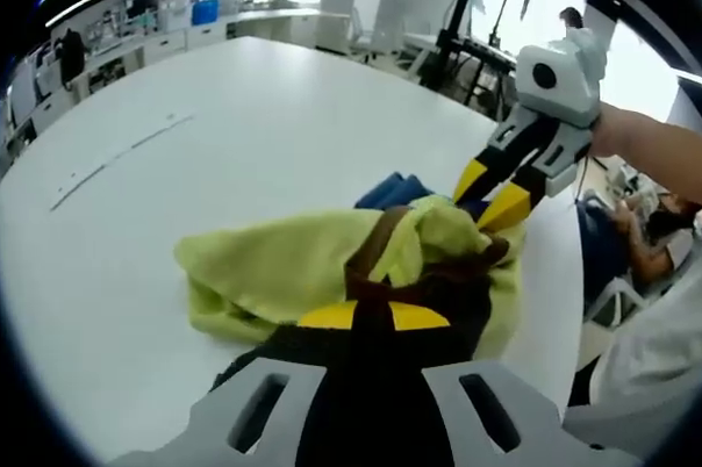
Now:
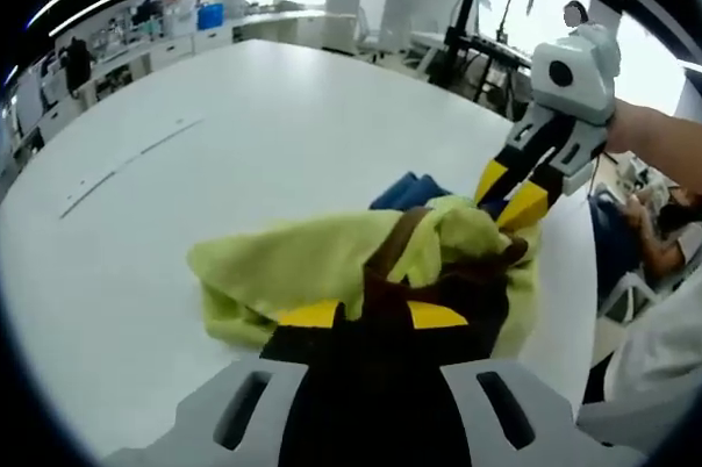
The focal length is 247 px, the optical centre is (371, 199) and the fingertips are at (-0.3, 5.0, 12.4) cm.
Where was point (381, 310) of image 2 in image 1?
[362, 310]
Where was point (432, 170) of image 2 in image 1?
[418, 170]
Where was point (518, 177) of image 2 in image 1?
[499, 177]
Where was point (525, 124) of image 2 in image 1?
[509, 125]
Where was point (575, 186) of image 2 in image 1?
[559, 188]
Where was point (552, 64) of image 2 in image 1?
[536, 66]
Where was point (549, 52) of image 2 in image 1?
[533, 54]
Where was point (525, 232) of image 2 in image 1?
[507, 233]
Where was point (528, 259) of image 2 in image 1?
[510, 259]
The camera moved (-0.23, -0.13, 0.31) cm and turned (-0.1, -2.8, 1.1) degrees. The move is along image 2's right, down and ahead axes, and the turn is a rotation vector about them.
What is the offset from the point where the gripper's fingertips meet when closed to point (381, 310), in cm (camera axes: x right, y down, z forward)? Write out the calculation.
Match in image 1: (362, 310)
Lens distortion: small
With the camera's turn undone = (362, 310) rotated by (0.1, 2.8, -1.1) degrees = (376, 309)
Disparity in x = 376 − 381 = -5 px, too small to triangulate
Depth by eye ≈ 10.6 cm
Right of the camera ≈ 0.5 cm
Down from the camera ≈ 5.2 cm
From the fingertips = (right, down, depth) − fingertips = (0.5, 5.2, 10.6) − (-0.3, 5.0, 12.4) = (0.8, 0.2, -1.8) cm
Between the fingers? yes
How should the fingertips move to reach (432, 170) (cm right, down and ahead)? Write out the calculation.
Match in image 1: (418, 170)
Lens distortion: small
With the camera's turn undone = (418, 170) rotated by (0.1, 2.8, -1.1) degrees = (430, 168)
Disparity in x = 430 − 432 = -2 px, too small to triangulate
Depth by eye ≈ 27.2 cm
Right of the camera ≈ 7.0 cm
Down from the camera ≈ -3.3 cm
From the fingertips = (right, down, depth) − fingertips = (7.0, -3.3, 27.2) − (-0.3, 5.0, 12.4) = (7.3, -8.3, 14.8) cm
Between the fingers? no
